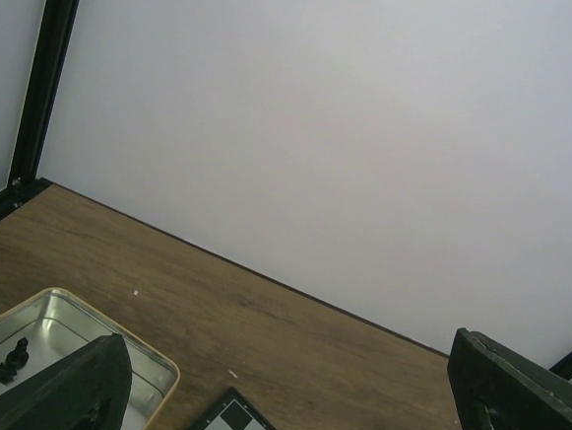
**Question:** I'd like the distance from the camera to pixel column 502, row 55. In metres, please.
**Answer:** 0.590

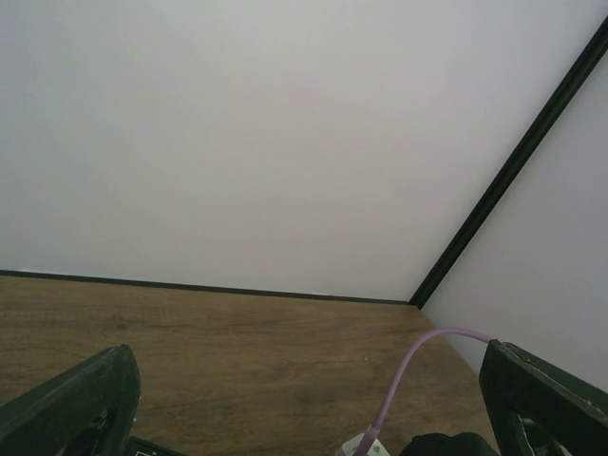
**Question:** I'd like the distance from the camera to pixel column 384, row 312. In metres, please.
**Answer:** 0.894

